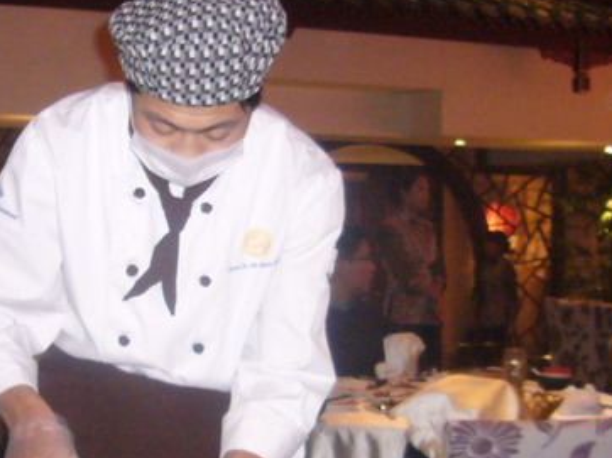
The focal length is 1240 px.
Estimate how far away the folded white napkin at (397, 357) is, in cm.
529.3
